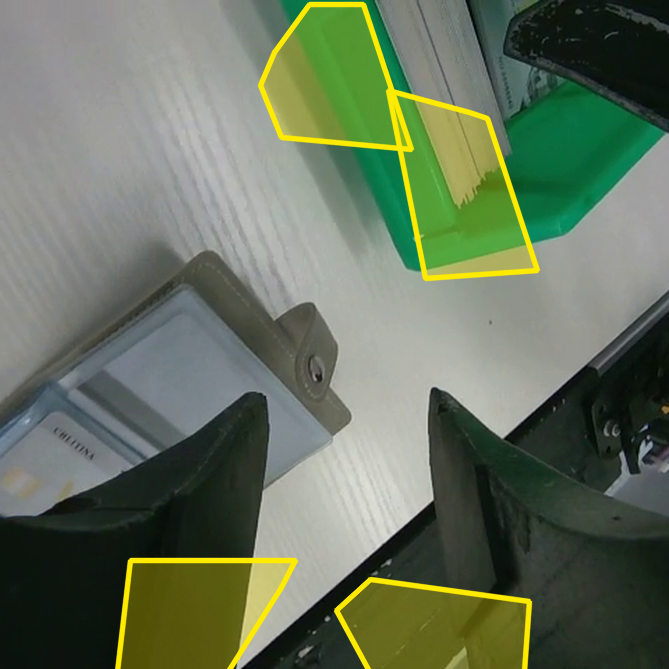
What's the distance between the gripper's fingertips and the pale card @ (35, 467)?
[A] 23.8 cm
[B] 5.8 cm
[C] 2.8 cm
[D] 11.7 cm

[D] 11.7 cm

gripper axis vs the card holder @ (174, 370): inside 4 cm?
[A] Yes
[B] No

[B] No

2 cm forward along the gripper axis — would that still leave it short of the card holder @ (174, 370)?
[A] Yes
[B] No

[A] Yes

